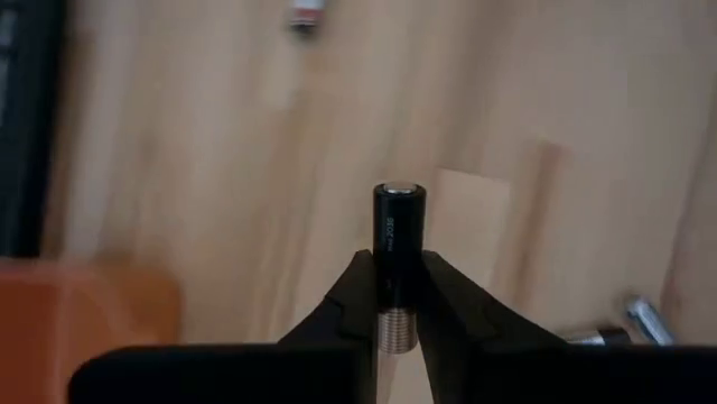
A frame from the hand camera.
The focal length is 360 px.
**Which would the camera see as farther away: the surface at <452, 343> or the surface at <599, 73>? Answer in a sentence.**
The surface at <599, 73> is farther.

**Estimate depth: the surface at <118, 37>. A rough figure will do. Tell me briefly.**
231 mm or so.

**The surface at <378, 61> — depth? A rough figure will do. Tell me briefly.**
Somewhere near 212 mm.

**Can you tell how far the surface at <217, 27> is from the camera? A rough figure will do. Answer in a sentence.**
The depth is 223 mm.

